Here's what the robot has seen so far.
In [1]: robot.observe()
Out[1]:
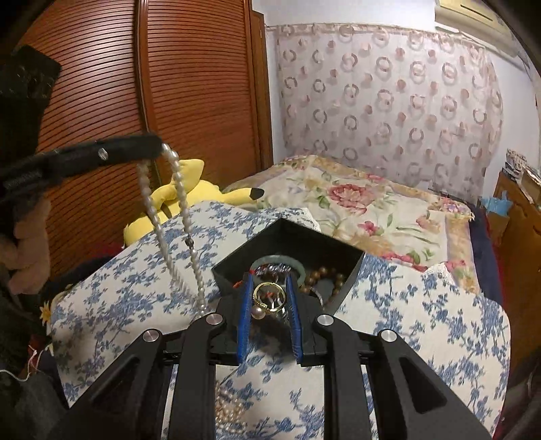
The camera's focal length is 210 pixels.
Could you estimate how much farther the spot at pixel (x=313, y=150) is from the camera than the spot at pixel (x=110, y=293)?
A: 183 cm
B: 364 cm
A

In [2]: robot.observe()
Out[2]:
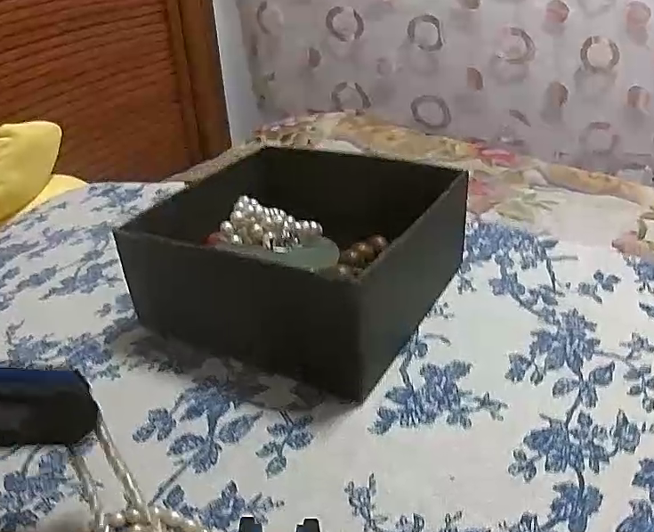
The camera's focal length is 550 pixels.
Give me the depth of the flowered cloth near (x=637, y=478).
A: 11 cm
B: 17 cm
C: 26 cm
B

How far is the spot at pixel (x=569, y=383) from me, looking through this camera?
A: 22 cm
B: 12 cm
A

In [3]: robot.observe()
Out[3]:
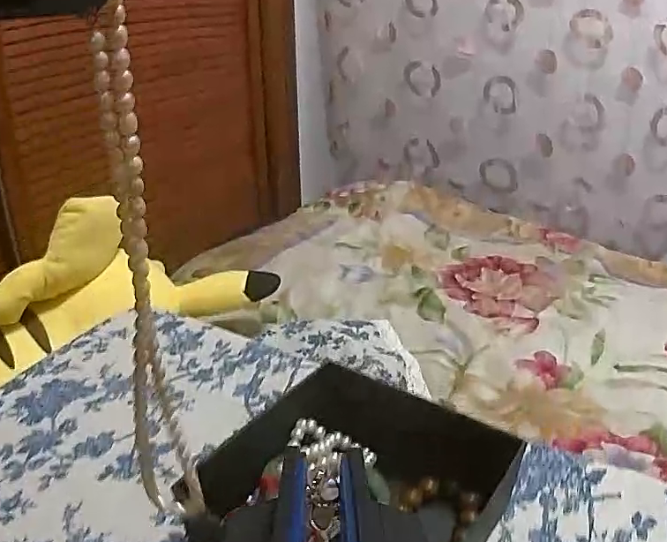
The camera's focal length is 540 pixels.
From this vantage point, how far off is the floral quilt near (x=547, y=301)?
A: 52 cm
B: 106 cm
B

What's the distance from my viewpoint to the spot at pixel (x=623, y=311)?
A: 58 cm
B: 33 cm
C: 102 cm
C

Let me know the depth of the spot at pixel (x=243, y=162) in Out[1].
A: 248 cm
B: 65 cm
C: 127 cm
C

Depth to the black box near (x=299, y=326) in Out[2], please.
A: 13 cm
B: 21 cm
B

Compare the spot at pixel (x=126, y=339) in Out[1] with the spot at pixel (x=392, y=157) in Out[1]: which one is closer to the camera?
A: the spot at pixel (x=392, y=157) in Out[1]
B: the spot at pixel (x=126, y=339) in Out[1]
B

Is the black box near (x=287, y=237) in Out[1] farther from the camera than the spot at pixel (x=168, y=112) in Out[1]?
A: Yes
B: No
B

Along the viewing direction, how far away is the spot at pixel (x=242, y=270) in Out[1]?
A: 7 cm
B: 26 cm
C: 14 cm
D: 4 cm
B

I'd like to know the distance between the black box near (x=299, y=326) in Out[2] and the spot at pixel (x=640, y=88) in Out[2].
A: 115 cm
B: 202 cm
B

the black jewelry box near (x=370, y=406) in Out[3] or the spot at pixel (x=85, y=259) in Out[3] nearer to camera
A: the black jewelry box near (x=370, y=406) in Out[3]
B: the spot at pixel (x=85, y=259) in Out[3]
A

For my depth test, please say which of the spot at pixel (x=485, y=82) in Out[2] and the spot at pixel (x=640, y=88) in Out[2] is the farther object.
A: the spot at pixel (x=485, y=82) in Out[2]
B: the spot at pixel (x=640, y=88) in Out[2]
A

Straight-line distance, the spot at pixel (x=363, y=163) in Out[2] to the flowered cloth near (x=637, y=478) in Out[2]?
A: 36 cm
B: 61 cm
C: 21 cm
C

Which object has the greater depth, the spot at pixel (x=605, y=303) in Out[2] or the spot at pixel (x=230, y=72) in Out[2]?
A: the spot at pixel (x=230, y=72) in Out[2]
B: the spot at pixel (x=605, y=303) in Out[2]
A

